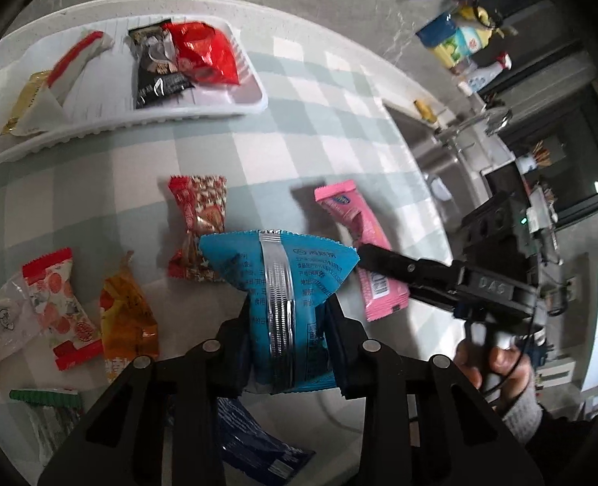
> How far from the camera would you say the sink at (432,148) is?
about 75.4 cm
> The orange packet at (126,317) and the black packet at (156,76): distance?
about 17.8 cm
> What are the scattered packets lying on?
A checked tablecloth
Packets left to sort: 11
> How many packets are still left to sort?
There are 11 packets left to sort.
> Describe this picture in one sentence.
A black gripper holds a wrapped packet above a table scattered with other small packets, with a white tray at the top left and a second handheld device at the right.
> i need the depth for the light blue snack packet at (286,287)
about 8.9 cm
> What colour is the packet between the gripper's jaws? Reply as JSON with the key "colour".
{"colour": "blue"}
